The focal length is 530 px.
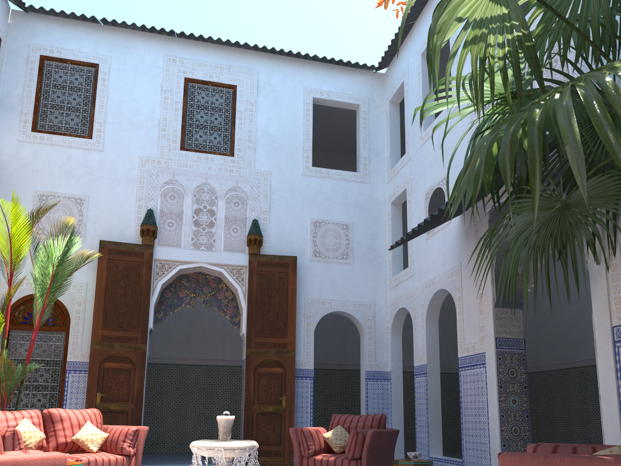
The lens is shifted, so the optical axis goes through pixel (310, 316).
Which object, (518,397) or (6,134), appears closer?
(518,397)

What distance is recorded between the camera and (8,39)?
6.12 m

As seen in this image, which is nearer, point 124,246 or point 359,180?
point 124,246

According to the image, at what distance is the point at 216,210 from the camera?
6.35 metres

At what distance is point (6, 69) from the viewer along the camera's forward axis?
6.05 meters

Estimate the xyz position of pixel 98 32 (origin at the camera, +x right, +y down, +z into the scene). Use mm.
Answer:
(-2550, -3421, 6391)

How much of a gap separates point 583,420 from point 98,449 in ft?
21.7

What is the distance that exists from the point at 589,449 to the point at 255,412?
4306mm

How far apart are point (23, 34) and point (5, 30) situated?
7.3 inches

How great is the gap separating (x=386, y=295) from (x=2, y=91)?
5.03 metres

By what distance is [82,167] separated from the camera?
606 centimetres

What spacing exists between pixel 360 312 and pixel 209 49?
3.83 metres

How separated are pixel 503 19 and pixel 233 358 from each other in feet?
21.8

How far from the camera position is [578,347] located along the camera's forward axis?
7942 millimetres

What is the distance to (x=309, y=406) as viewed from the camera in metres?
6.20

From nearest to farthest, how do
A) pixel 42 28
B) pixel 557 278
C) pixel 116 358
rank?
pixel 116 358 < pixel 42 28 < pixel 557 278

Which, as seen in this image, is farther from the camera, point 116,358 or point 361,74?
point 361,74

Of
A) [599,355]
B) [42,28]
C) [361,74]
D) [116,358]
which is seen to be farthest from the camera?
[361,74]

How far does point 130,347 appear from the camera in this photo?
576 centimetres

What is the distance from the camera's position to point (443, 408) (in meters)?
9.09

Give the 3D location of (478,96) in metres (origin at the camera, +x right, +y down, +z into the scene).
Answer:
(0.78, -1.02, 2.45)

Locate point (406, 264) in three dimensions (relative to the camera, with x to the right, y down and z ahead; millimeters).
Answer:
(1700, -921, 9397)

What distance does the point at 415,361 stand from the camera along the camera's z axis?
5.80m
